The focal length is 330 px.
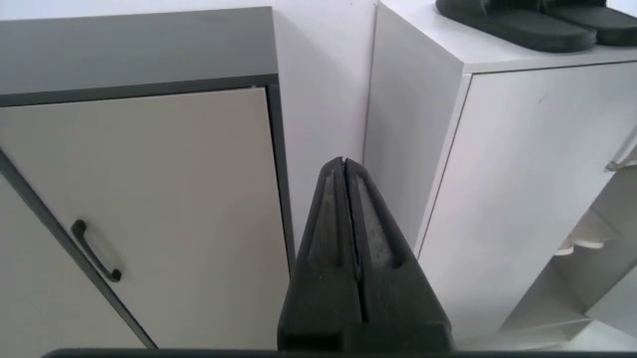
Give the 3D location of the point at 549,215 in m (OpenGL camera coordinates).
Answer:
(0.333, -0.047, -0.463)

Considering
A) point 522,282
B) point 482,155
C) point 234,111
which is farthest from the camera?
point 522,282

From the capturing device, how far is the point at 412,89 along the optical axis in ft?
1.333

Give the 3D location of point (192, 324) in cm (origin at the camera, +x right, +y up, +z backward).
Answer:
(-20.7, -23.2, -52.5)

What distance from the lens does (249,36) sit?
0.412 metres

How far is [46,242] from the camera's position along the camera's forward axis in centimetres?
36.5

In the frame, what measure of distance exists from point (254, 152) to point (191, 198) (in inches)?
3.66

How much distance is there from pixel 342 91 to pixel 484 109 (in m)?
0.310

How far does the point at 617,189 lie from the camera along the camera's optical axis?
0.647 m

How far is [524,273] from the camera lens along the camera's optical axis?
0.563 m

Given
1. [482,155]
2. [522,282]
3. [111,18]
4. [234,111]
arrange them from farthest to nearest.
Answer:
[522,282] > [111,18] > [482,155] > [234,111]

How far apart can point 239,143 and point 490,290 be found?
529mm

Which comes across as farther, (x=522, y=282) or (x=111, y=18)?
(x=522, y=282)

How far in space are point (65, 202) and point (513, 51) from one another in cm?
48.8

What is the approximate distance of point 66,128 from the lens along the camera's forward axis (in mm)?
288

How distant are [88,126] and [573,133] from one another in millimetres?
510

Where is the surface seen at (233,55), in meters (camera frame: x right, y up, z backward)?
(-0.097, 0.144, -0.363)

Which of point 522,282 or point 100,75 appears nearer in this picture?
point 100,75

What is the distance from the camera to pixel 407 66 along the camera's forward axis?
0.412 metres

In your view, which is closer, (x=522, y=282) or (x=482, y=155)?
(x=482, y=155)

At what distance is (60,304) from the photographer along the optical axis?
44.1 cm

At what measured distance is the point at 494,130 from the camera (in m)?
0.350

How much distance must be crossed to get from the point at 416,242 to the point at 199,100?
1.103 ft
